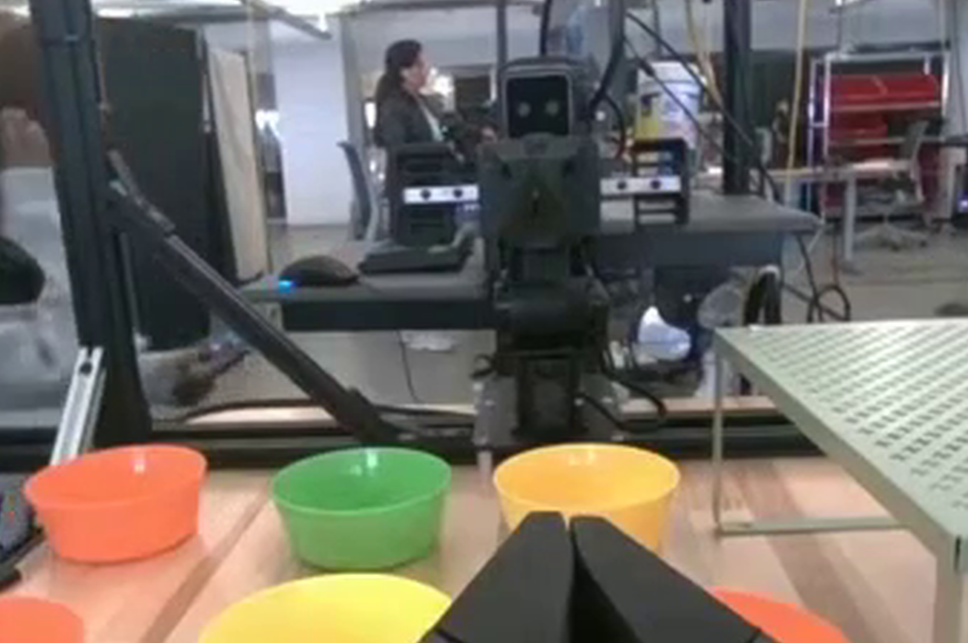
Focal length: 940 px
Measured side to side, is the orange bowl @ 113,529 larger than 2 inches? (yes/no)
Yes.
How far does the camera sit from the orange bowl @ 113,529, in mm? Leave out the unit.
596
